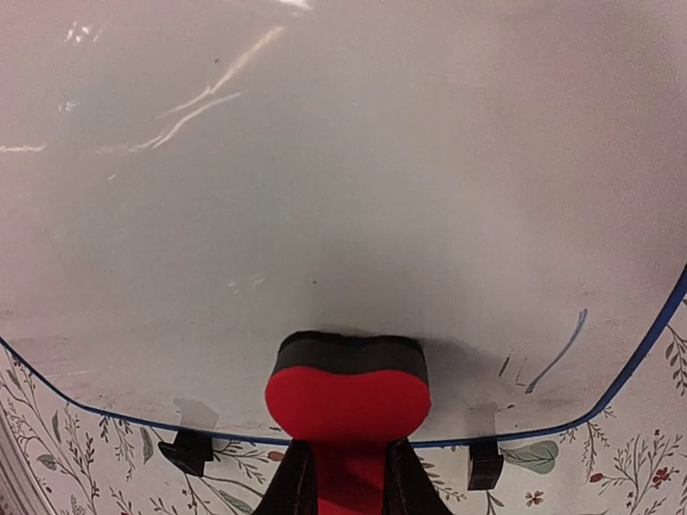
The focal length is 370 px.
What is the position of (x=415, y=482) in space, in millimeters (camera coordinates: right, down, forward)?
(15, 48, 66)

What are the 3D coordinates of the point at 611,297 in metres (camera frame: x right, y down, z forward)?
(0.065, 0.010, 0.073)

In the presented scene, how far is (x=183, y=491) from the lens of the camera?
18.1cm

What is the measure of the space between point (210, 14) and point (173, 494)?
250 millimetres

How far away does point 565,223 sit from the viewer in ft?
0.200

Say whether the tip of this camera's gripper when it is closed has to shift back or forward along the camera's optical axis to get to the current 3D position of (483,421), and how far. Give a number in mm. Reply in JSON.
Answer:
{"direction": "forward", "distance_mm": 28}

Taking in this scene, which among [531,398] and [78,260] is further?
[531,398]

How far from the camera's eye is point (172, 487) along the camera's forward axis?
182mm

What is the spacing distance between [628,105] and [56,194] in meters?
0.115

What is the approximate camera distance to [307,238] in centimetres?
6.9

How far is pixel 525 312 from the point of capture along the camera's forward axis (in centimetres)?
7.9

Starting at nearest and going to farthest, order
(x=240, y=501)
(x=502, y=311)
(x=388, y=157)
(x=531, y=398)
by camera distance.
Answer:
(x=388, y=157) → (x=502, y=311) → (x=531, y=398) → (x=240, y=501)

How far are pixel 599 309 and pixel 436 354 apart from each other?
4.5 cm

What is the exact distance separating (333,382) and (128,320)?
0.067 meters

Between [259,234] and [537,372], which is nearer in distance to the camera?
[259,234]

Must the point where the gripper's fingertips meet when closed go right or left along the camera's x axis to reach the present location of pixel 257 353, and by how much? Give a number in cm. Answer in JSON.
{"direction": "left", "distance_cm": 2.6}

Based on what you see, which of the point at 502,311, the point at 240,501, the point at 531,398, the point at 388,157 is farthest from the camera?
the point at 240,501

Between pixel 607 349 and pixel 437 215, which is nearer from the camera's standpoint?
pixel 437 215

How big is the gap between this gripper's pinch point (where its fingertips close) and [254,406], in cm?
4.7

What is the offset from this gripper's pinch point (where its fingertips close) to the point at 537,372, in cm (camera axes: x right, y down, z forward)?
(5.7, -1.7, 0.3)

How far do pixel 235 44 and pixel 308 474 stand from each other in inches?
3.55

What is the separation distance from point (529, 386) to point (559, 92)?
0.092m

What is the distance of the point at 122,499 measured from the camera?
187 mm

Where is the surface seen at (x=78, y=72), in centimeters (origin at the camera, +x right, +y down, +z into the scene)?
(-4.7, -3.2, 4.7)

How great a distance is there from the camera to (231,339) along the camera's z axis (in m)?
0.095

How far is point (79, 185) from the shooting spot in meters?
0.064

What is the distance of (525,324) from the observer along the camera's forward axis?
0.081m
